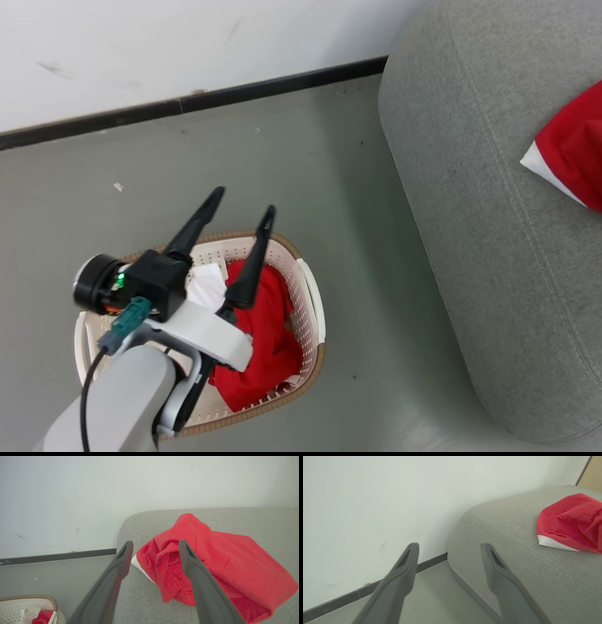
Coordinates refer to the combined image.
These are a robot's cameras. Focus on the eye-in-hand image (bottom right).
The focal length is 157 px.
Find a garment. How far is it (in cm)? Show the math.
Position in the image: (584, 523)
Endpoints: (585, 550), (593, 498)
Apparent span = √((593 − 585)² + (550 − 498)²) = 53 px
Physical span ≈ 10.5 cm
Depth = focal length × physical span ÷ apparent span = 157 × 10.5 ÷ 53 = 31.1 cm
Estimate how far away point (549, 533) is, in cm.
33.9
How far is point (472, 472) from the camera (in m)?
0.572
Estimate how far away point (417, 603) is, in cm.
54.8
